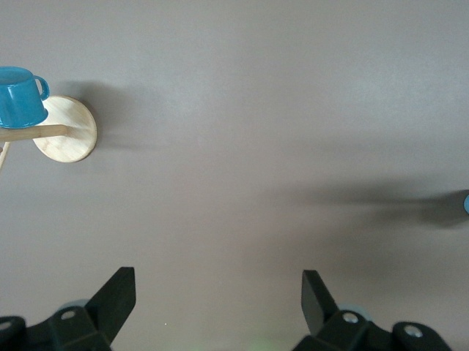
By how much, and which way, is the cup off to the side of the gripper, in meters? 0.306 meters left
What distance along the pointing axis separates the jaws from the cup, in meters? roughly 0.264 meters
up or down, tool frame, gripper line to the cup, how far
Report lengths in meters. 0.144 meters up
